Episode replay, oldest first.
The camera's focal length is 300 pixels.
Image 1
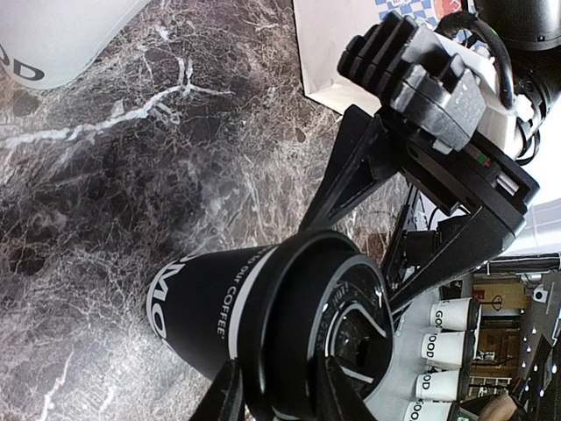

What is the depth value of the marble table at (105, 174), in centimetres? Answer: About 15.5 cm.
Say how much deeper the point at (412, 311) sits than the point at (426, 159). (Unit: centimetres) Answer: The gap is 41.8 cm.
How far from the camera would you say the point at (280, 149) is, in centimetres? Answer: About 27.7 cm from the camera.
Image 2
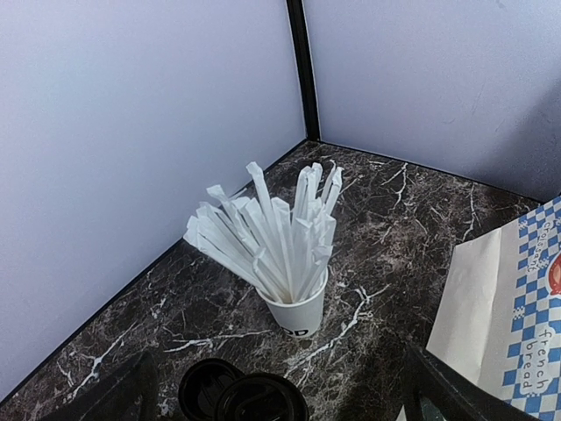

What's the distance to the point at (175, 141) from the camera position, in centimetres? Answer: It's about 55.7 cm away.
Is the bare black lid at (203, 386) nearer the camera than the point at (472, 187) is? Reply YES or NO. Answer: YES
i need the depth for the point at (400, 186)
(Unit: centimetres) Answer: I'd estimate 61.9 cm.
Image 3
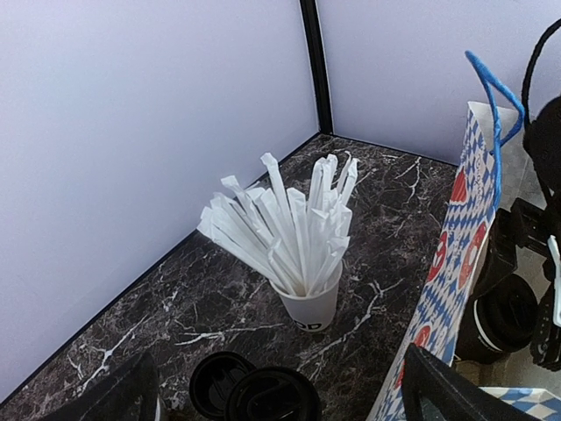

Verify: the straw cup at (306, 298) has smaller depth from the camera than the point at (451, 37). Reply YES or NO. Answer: YES
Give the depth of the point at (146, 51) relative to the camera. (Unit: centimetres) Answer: Approximately 43.5 cm.
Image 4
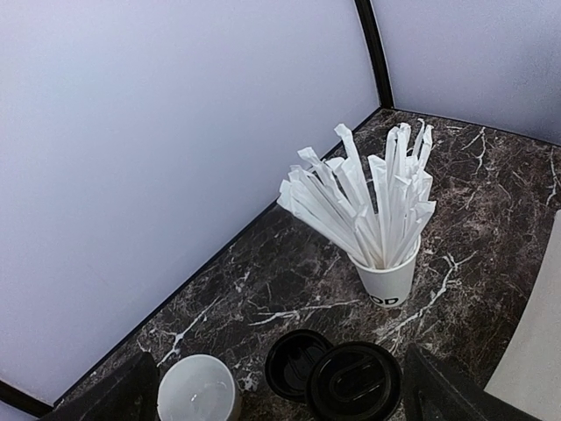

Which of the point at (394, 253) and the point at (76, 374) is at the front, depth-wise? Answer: Going with the point at (394, 253).
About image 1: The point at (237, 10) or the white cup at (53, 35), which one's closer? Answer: The white cup at (53, 35), by the look of it.
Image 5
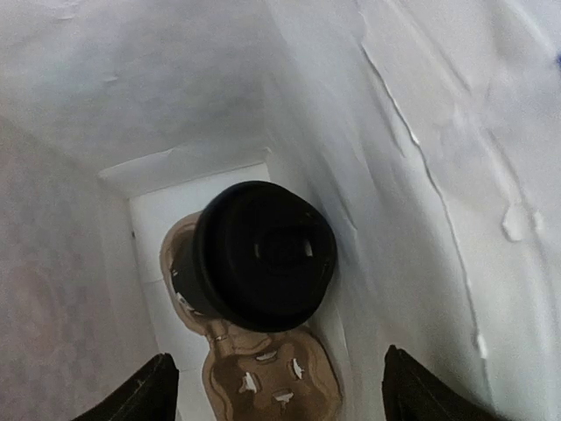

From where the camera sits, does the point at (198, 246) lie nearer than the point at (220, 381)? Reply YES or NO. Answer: YES
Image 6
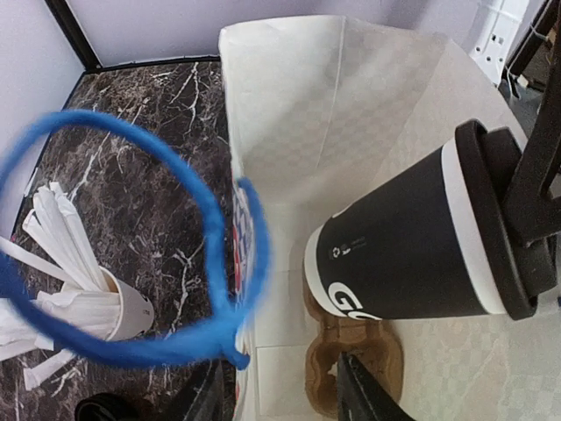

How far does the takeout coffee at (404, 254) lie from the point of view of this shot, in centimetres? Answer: Roughly 11.0 cm.
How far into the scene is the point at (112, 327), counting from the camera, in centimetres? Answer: Maybe 25.4 cm.
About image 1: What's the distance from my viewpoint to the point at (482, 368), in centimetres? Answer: Its depth is about 417.6 cm.
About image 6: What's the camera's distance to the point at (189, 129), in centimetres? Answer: I'd say 47.5 cm.
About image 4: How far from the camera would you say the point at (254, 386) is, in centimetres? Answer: I'd estimate 36.3 cm.
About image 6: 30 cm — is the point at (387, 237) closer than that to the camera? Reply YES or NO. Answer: YES
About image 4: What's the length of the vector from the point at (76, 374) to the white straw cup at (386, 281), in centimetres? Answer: I'd say 61.3 cm.
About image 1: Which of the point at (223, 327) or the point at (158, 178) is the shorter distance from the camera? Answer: I'd say the point at (223, 327).
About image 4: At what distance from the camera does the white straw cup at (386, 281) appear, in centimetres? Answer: About 31.9 cm.
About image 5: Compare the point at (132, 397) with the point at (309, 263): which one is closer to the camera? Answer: The point at (132, 397) is closest.
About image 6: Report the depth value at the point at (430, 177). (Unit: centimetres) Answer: It's about 10.3 cm away.
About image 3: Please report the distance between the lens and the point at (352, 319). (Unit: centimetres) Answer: I'd say 39.7 cm.
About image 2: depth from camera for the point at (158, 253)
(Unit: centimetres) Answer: Depth: 60.0 cm.
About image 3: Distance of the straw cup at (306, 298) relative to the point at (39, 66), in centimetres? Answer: My estimate is 48.9 cm.
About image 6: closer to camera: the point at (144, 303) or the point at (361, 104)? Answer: It looks like the point at (361, 104) is nearer.
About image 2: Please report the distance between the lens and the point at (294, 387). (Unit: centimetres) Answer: It's 24.3 cm away.
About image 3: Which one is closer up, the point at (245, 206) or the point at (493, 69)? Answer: I'd say the point at (245, 206).
